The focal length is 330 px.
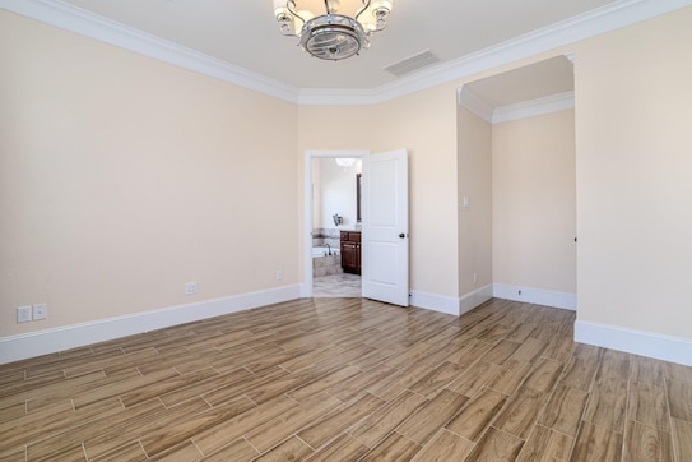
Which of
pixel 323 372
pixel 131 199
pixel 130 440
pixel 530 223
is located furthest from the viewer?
pixel 530 223

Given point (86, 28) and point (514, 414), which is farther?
point (86, 28)

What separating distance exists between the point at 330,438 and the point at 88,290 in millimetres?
2696

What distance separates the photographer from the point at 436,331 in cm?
355

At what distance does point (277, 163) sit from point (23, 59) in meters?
2.69

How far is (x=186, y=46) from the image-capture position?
3.49m

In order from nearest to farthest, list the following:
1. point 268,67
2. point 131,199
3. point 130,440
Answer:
point 130,440
point 131,199
point 268,67

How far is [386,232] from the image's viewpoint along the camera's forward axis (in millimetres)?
4651

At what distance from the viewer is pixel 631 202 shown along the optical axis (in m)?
2.93

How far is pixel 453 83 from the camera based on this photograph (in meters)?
4.02

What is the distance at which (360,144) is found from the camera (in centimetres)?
489

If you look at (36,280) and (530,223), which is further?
(530,223)

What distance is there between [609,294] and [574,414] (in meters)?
1.50

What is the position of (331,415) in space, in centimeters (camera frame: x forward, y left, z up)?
(206, 9, -113)

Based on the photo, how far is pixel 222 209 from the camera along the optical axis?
4.03 m

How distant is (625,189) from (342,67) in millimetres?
3218

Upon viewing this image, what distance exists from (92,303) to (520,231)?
530 cm

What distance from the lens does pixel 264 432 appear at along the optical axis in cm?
190

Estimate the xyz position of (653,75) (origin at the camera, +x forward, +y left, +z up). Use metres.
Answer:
(2.80, -2.63, 1.33)

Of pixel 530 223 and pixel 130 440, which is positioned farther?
pixel 530 223

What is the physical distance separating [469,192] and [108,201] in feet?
13.7

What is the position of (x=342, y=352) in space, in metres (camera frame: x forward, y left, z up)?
(2.98, 0.04, -1.09)

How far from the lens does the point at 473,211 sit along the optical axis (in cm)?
447
